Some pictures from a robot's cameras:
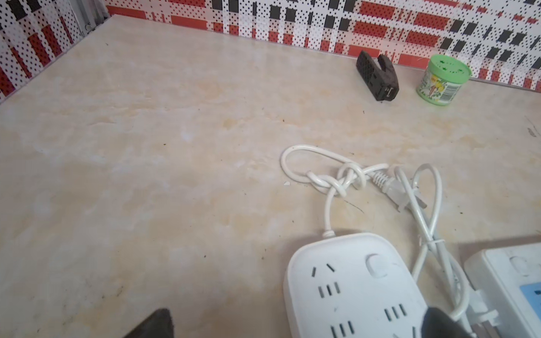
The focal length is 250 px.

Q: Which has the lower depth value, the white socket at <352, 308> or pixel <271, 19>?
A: the white socket at <352, 308>
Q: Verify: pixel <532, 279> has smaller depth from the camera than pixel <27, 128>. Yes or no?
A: yes
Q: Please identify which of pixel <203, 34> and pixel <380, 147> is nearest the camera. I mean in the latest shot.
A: pixel <380, 147>
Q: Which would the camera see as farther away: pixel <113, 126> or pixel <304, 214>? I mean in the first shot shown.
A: pixel <113, 126>
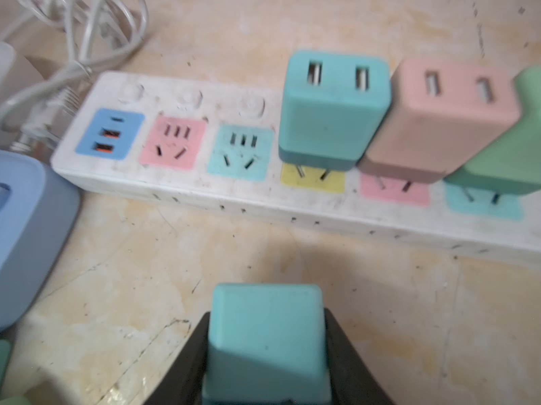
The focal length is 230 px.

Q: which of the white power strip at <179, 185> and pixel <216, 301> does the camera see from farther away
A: the white power strip at <179, 185>
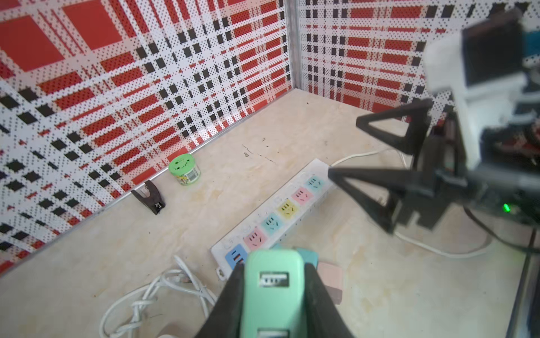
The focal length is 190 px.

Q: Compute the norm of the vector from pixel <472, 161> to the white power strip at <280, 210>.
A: 290 mm
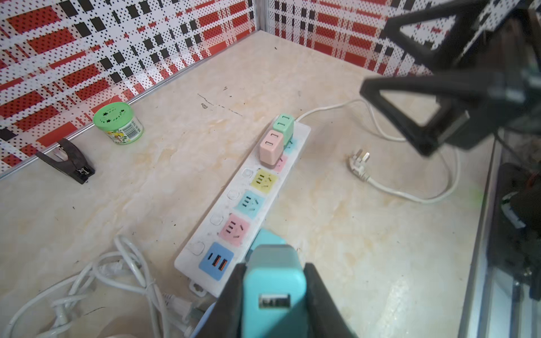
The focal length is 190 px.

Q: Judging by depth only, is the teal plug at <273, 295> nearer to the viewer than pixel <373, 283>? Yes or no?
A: yes
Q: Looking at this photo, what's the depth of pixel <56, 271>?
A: 272 mm
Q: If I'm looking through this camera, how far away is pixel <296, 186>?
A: 338 mm
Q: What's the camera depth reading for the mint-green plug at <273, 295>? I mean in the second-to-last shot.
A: 74 mm
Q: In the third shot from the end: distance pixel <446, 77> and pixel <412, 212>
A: 58 mm
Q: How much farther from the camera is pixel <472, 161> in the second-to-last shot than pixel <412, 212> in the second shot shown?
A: 33 mm
